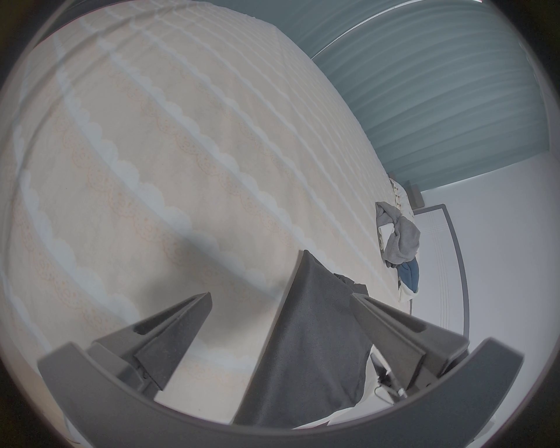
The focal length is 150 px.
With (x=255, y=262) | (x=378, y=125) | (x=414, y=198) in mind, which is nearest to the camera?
(x=255, y=262)

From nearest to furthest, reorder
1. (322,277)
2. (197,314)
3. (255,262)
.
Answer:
(197,314) < (255,262) < (322,277)

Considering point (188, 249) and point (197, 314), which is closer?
point (197, 314)

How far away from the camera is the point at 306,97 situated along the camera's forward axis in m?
0.329

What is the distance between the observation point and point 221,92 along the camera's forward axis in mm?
154

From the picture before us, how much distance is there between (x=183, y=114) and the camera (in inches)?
4.64

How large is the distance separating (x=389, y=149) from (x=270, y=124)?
153.4 centimetres

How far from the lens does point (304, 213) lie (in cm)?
20.6

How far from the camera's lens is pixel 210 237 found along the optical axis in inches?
4.69

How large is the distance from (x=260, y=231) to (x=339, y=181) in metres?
0.243

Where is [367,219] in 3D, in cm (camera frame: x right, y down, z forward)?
(25.0, -1.3, 39.1)

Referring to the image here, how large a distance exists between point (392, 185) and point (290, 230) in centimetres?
138.1

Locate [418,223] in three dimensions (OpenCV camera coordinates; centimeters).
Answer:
(129.7, -0.4, 110.0)

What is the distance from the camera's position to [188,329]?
6.3cm

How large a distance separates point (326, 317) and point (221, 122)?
0.867ft

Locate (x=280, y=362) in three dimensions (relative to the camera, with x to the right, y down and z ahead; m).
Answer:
(0.002, 0.133, 0.113)

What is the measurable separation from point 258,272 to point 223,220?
0.193 feet

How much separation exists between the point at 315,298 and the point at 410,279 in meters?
0.705

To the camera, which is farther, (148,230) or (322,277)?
(322,277)

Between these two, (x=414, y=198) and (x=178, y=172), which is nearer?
(x=178, y=172)

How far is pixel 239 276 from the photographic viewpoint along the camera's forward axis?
128 mm

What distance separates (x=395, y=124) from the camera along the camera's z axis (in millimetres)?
953

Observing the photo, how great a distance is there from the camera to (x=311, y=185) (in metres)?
0.234
